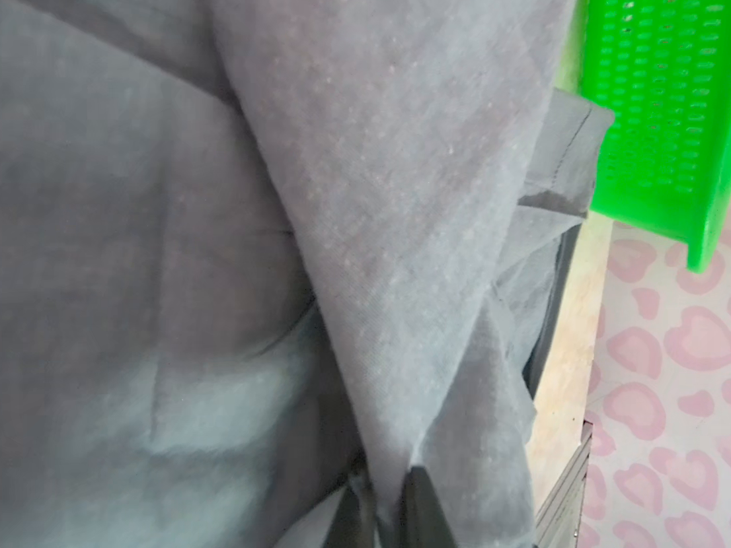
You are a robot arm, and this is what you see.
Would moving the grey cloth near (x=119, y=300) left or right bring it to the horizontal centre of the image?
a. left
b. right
b
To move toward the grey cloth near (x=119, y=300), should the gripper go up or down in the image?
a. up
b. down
a
